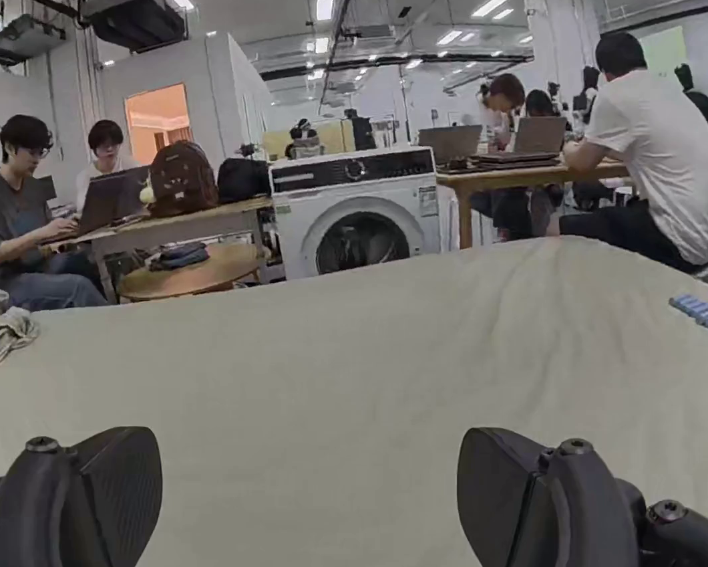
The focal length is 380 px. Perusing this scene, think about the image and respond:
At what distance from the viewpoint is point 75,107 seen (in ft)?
14.15

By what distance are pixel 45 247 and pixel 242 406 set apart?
1303 mm

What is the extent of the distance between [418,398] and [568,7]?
23.159ft

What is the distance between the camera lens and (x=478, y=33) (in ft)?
21.63

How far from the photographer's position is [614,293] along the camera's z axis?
62.9cm

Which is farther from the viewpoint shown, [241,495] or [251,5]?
[251,5]

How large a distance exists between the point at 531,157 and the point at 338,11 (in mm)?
6608

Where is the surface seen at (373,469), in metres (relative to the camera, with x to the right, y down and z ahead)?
(0.023, 0.187, 0.357)

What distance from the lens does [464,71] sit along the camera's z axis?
7.05m

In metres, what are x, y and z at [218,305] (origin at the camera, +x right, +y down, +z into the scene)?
(-0.310, 0.054, 0.836)

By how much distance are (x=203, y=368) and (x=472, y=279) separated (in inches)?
22.05

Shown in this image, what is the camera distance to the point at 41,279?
46.99 inches

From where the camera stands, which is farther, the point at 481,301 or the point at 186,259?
the point at 186,259

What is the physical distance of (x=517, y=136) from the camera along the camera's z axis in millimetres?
1599

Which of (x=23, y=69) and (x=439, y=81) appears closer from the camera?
(x=23, y=69)

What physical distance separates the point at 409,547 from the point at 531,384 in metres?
0.26

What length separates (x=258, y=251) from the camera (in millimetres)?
1566

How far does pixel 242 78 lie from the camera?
221.81 inches

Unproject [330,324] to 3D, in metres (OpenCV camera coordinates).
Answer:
(-0.042, 0.074, 0.677)

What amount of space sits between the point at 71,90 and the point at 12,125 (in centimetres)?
491.2

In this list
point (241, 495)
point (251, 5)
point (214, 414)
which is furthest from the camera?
point (251, 5)

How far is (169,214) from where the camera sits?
1231 millimetres

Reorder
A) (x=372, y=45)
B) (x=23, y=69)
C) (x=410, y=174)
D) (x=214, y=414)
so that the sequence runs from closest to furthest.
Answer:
(x=214, y=414)
(x=410, y=174)
(x=23, y=69)
(x=372, y=45)
